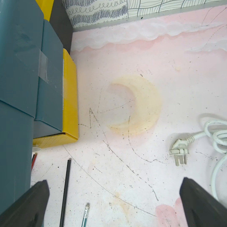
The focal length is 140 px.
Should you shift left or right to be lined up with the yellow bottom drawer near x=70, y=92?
Confirmed: left.
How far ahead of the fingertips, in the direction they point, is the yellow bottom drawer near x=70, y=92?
Around 246 mm forward.
